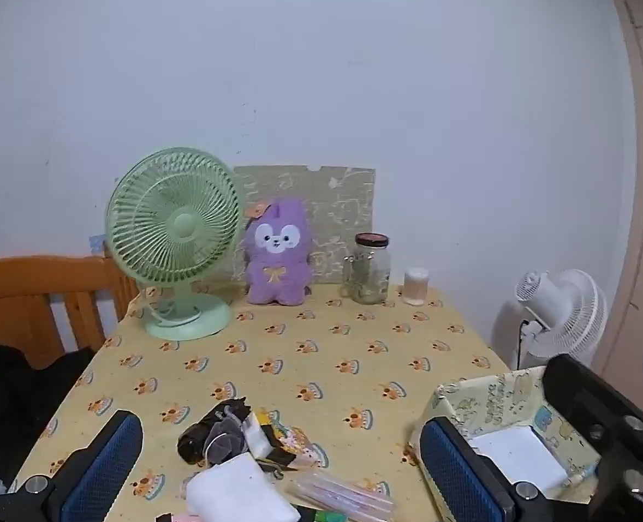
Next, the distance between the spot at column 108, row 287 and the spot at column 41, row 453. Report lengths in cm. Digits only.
50.8
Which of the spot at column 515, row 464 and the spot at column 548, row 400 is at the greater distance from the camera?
spot at column 515, row 464
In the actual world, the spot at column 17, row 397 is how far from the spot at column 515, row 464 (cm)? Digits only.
100.0
